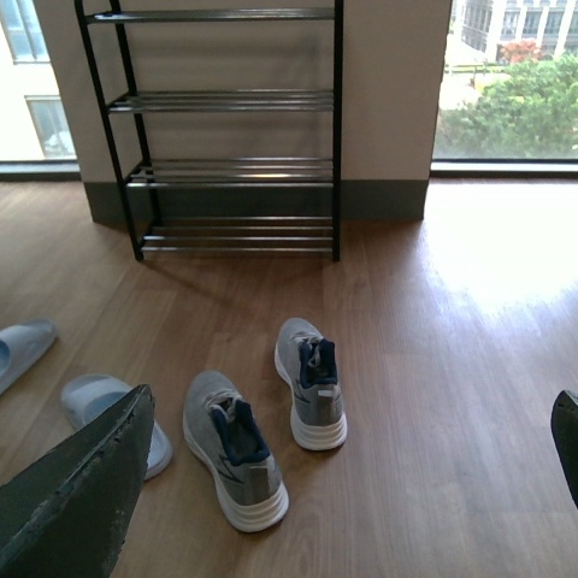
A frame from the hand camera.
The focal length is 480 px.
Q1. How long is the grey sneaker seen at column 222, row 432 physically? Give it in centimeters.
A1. Around 22.4 cm.

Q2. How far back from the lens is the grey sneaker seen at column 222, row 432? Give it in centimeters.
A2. Around 57.4 cm.

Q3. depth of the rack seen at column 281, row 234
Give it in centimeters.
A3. Around 132.6 cm.

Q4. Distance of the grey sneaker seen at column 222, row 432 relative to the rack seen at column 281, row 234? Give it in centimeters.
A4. Around 82.2 cm.

